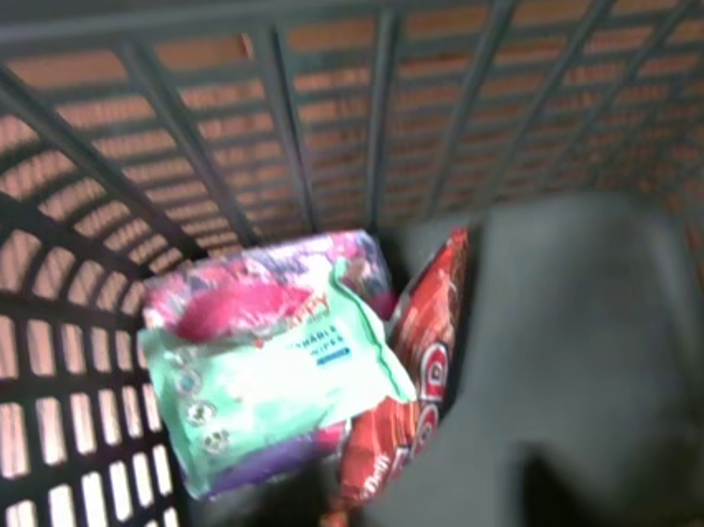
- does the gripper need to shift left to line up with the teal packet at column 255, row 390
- yes
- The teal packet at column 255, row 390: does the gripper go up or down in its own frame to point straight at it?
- Move the gripper down.
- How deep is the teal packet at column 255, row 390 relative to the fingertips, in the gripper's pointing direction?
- 0.132 m along the approach axis.
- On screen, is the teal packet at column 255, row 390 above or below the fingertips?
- In the 2D image, the teal packet at column 255, row 390 is above the fingertips.
